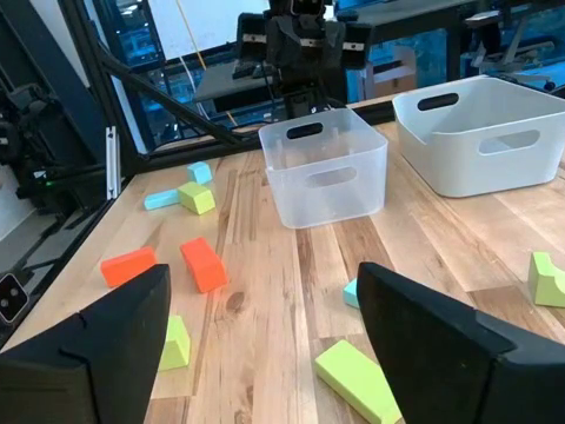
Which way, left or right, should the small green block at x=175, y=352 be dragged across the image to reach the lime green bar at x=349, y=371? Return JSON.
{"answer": "right"}
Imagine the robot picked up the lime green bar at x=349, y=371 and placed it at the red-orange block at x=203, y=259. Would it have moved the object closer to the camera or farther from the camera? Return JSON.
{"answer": "farther"}
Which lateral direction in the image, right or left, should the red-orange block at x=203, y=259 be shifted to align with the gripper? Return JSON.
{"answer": "right"}
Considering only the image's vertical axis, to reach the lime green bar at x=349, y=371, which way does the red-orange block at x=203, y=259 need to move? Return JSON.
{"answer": "down"}
